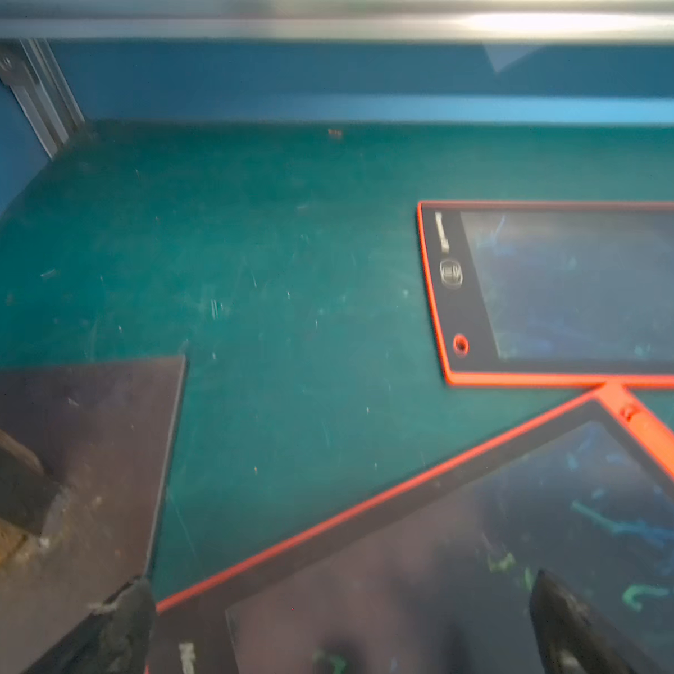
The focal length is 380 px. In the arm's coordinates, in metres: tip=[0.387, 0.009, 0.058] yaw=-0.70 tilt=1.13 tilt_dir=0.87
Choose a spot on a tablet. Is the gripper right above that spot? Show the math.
Tablet: at (574, 293)
Going straight down, the gripper lands at: (342, 607)
Offset right in the picture ≈ 0.133 m
Offset up in the picture ≈ 0.142 m
Picture right, in the arm's axes = (cos(yaw), sin(yaw)) = (cos(-0.70), sin(-0.70)) = (0.765, -0.644)
Picture up, in the arm's axes = (-sin(yaw), cos(yaw)) = (0.644, 0.765)
Move = offset right × picture right + offset up × picture up = 0.133 × (0.765, -0.644) + 0.142 × (0.644, 0.765) = (0.193, 0.023) m
Goal = tip + move = (0.387, 0.009) + (0.193, 0.023) = (0.580, 0.032) m
Distance to move = √(0.193² + 0.023²) = 0.194 m
Lined up (within 0.02 m)? 0.194 ≥ 0.02, so no
